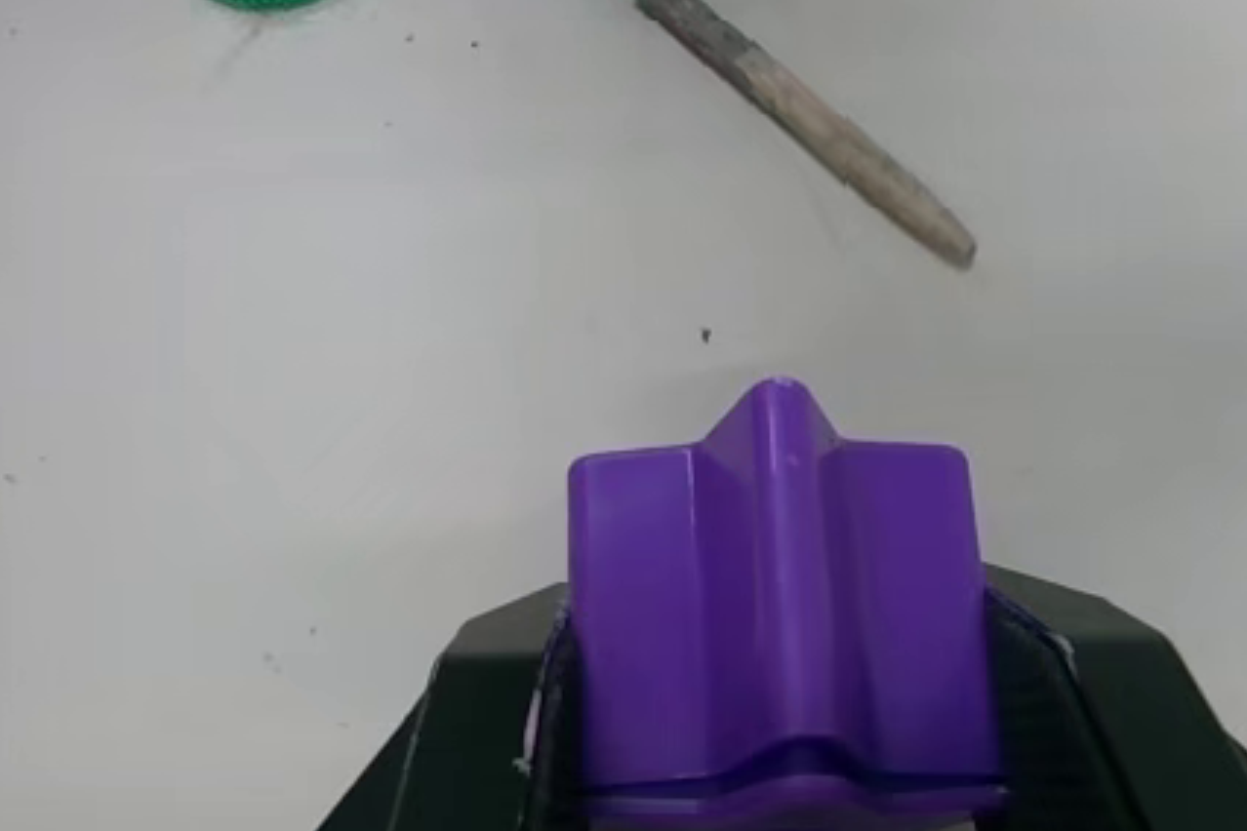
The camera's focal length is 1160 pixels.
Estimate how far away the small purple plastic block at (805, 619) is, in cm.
8.6
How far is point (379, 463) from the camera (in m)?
0.118
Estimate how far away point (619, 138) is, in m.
0.137
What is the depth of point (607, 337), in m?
0.125
